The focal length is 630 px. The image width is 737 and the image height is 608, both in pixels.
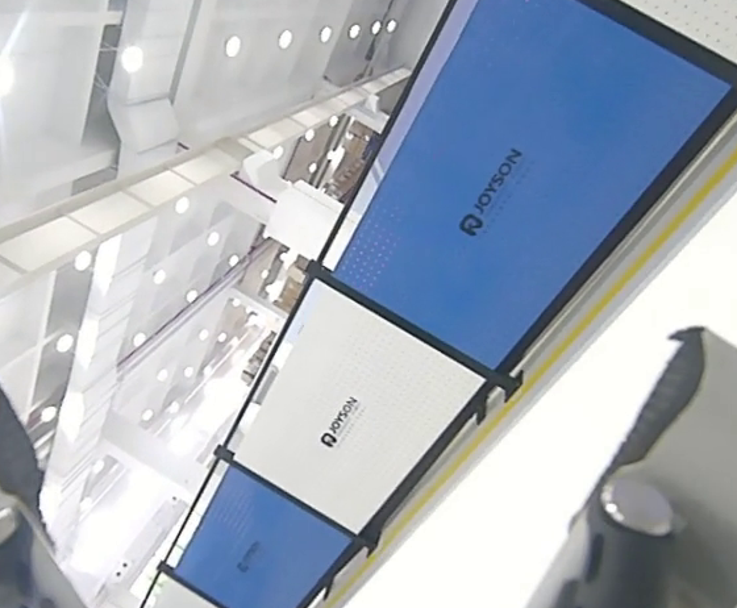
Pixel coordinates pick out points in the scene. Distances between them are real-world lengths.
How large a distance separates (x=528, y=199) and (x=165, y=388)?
709.8 cm

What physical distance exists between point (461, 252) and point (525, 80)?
672 millimetres

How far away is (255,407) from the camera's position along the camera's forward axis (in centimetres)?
305.9

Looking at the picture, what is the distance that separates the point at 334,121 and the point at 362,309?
28.489 ft

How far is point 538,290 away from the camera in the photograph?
251.8 cm

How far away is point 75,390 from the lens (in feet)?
25.95

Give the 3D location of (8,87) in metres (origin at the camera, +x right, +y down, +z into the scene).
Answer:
(-4.279, -2.566, 6.872)

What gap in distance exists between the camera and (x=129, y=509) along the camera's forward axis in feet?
24.73

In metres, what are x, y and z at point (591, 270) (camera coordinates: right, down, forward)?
(0.877, -0.118, 2.442)

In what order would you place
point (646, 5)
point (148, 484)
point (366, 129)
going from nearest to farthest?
point (646, 5)
point (148, 484)
point (366, 129)

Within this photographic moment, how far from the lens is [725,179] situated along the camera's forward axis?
6.550 feet

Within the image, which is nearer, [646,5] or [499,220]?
[646,5]

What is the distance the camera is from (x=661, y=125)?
220.3cm

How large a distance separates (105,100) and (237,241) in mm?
2836

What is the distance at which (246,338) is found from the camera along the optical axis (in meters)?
8.96

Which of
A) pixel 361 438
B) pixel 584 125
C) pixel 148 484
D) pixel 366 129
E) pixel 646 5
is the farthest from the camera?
pixel 366 129

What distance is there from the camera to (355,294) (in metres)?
2.70

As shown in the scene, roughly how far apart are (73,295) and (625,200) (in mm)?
7662

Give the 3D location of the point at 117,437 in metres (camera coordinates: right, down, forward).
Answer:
(-3.430, 1.866, 7.814)

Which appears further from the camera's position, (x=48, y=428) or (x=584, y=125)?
(x=48, y=428)

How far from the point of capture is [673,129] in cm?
220.3

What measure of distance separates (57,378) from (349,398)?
22.954 ft

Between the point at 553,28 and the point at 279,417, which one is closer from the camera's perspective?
the point at 553,28
